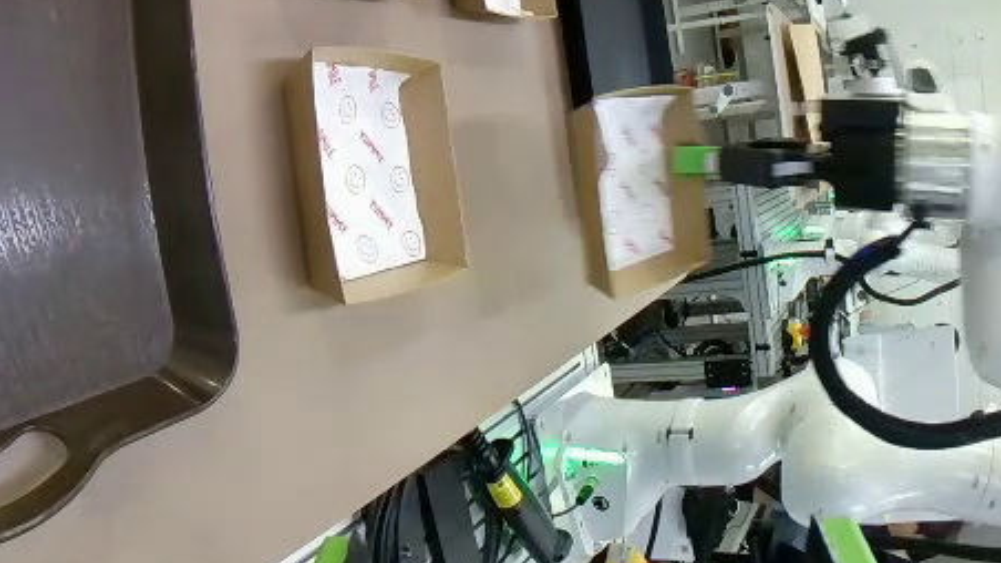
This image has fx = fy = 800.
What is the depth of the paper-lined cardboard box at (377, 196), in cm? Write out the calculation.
Actual span ≈ 15.5 cm
Opposite edges: (356, 49), (392, 292)
Span in pixels = √((392 - 356)² + (292 - 49)²) = 246 px
Depth = focal length · actual span / span in pixels = 800 · 15.5 / 246 = 50.4 cm
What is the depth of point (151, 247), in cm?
33.0
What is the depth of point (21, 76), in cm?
26.2
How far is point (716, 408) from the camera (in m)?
0.98
